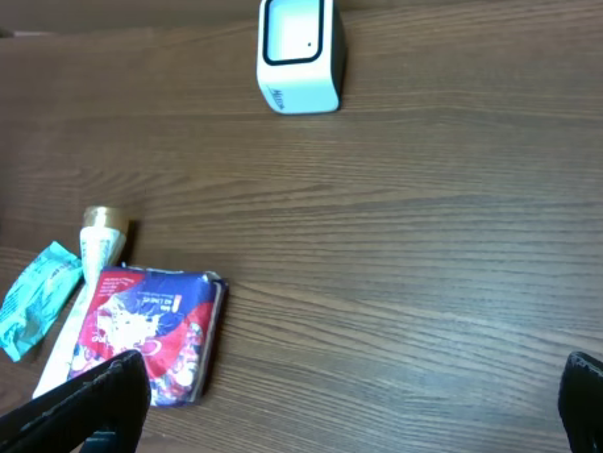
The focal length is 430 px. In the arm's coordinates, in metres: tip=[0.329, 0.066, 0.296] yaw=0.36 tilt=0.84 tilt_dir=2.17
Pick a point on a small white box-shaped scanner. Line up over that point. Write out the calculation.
Small white box-shaped scanner: at (300, 57)
Going straight down, the gripper lands at: (439, 386)
Offset right in the picture ≈ -0.124 m
Offset up in the picture ≈ 0.332 m
Picture right, in the arm's axes = (cos(yaw), sin(yaw)) = (cos(0.36), sin(0.36)) = (0.936, 0.352)
Picture up, in the arm's axes = (-sin(yaw), cos(yaw)) = (-0.352, 0.936)
Move = offset right × picture right + offset up × picture up = -0.124 × (0.936, 0.352) + 0.332 × (-0.352, 0.936) = (-0.233, 0.267) m
Goal = tip + move = (0.329, 0.066) + (-0.233, 0.267) = (0.096, 0.333) m
Length of the move = √((-0.233)² + 0.267²) = 0.354 m
Lined up already (within 0.02 m)? 0.354 ≥ 0.02, so no
